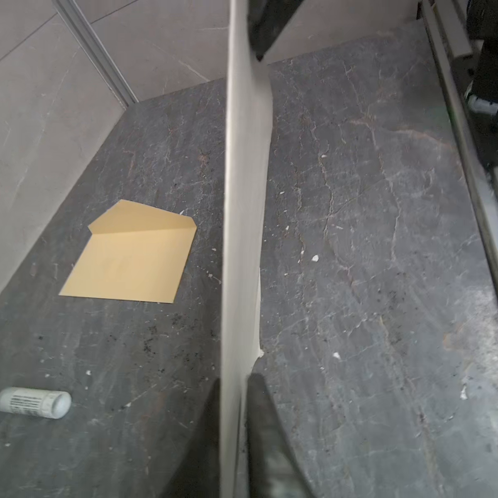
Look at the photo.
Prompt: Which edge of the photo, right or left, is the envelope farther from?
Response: right

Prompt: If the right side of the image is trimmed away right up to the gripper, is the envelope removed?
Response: no

